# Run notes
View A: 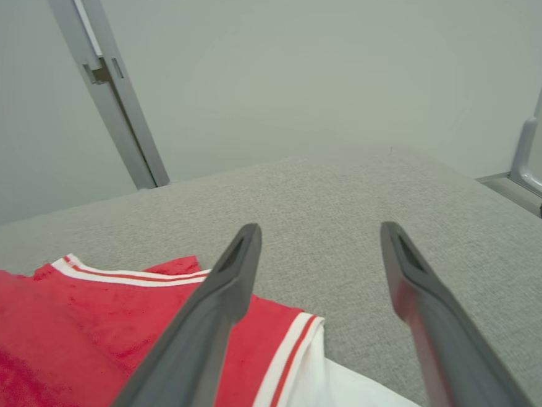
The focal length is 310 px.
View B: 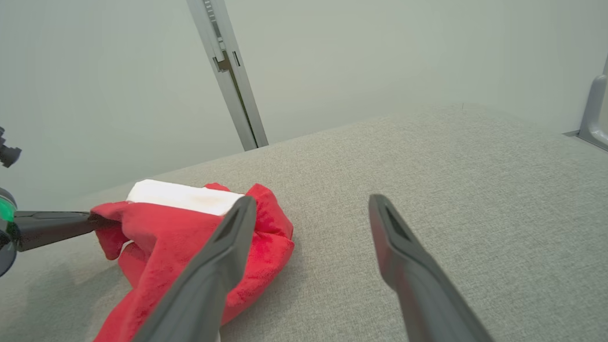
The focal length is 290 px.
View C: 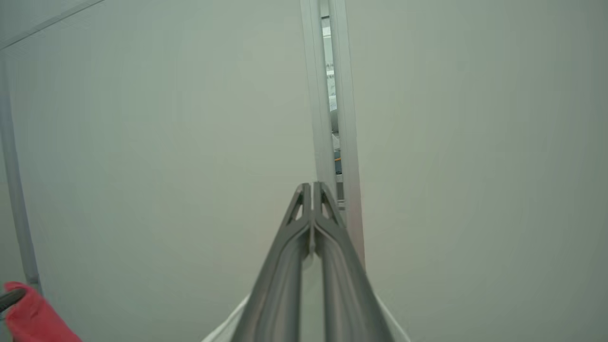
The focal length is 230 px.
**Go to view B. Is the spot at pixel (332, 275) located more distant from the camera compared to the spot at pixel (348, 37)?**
no

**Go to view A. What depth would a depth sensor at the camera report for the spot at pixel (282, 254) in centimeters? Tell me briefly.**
26.2 centimetres, roughly.

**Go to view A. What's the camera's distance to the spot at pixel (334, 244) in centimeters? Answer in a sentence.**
I'd say 26.2 centimetres.

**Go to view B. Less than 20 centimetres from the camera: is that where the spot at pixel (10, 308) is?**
no

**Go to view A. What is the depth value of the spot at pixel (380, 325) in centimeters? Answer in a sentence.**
I'd estimate 19.2 centimetres.

